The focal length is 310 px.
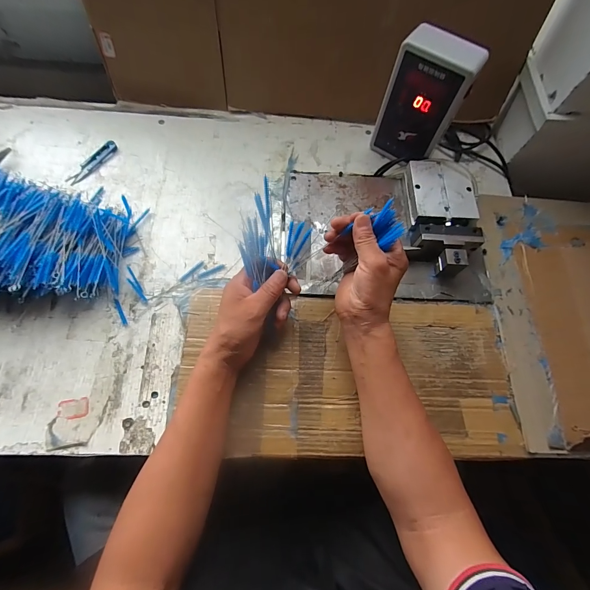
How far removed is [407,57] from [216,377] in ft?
1.65

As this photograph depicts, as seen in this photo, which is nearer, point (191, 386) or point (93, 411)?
point (191, 386)

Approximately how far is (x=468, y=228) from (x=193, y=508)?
0.51 meters

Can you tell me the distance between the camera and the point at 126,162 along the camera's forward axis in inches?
21.82

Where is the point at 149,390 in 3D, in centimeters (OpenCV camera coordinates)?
(-19.2, 12.6, 40.9)

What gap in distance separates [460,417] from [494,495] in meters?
0.64

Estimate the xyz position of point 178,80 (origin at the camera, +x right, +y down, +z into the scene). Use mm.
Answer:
(-221, -407, 595)

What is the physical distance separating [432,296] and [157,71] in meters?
0.64

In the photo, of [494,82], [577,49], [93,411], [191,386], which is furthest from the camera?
[494,82]

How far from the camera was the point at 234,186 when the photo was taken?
54.9cm

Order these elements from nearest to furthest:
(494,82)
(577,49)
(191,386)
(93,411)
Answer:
(191,386)
(93,411)
(577,49)
(494,82)

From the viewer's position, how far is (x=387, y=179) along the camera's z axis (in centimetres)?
56.7

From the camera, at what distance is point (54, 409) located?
1.293ft

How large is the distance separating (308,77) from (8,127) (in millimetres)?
560

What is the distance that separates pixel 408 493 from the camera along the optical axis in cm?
32.7

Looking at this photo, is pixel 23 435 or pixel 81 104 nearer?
pixel 23 435

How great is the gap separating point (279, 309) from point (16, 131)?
0.61 meters

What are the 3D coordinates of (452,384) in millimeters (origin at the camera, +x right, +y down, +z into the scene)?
(217, 124, 431)

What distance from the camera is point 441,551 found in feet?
0.96

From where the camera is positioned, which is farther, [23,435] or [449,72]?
[449,72]

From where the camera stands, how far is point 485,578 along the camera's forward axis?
0.26m

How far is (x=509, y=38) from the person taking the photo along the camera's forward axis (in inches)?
20.45

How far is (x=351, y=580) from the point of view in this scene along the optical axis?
41.2cm
